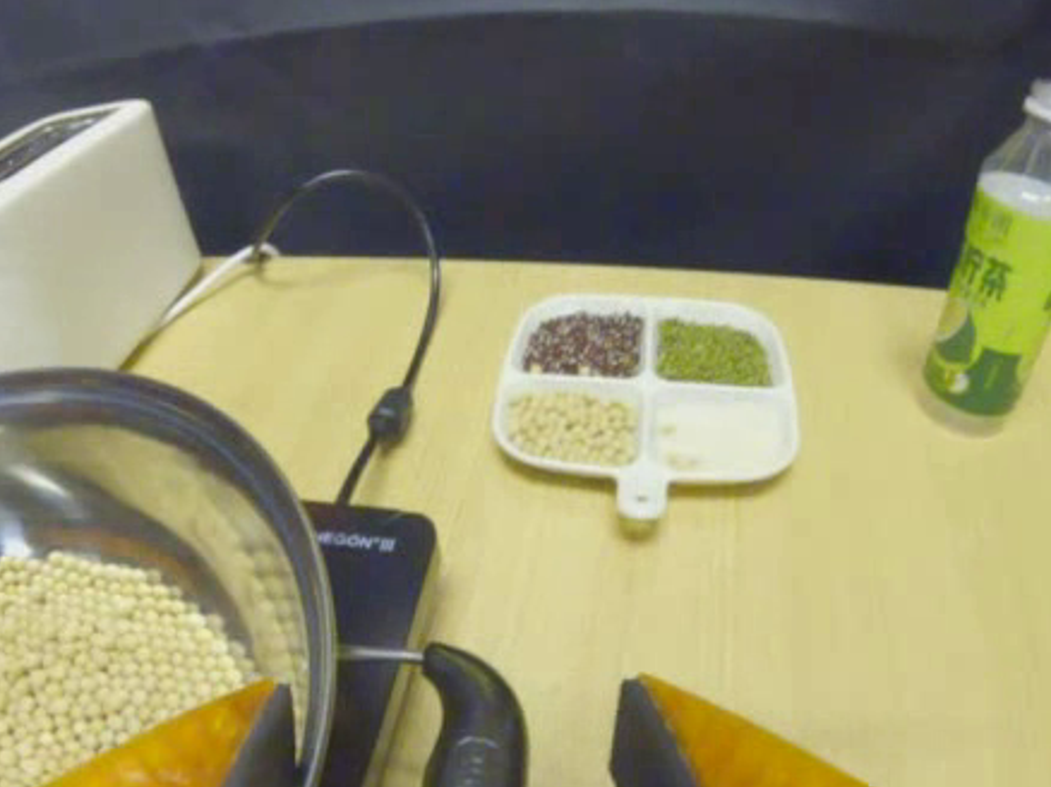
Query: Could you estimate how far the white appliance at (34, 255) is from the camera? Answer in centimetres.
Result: 37.5 centimetres
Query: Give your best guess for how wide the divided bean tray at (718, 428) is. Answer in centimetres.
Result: 16.4 centimetres
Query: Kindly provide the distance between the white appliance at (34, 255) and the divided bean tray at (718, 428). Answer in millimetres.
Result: 384 millimetres
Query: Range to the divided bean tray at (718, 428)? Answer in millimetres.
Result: 381 millimetres
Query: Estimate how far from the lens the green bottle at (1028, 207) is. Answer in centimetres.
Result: 28.1 centimetres
